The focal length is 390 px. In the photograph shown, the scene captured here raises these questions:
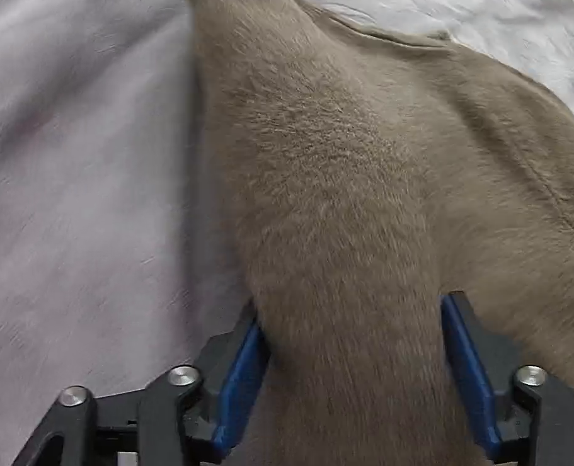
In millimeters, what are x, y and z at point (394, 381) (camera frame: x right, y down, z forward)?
(27, 40, 95)

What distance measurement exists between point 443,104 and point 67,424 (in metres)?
0.189

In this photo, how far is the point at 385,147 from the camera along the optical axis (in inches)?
4.61

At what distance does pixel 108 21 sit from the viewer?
14.2cm

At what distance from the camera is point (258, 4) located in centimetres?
13.0

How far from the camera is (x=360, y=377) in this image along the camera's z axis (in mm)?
96

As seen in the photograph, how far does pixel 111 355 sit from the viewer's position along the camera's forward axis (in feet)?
0.384

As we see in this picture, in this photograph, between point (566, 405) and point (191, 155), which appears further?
point (191, 155)

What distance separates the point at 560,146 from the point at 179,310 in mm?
192

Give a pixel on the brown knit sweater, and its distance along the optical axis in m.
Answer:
(357, 174), 0.110 m

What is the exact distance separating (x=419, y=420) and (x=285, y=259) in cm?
5.8

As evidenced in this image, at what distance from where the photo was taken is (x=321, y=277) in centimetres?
10.2

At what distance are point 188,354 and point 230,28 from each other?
0.115 m

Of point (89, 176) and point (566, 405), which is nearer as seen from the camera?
point (566, 405)

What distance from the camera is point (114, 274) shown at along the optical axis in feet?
0.409

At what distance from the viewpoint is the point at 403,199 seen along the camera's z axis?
11.2 centimetres

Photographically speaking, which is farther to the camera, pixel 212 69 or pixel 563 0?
pixel 563 0

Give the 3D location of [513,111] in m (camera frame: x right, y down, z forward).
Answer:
(0.114, -0.062, 0.167)

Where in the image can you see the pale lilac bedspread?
(10, 86)
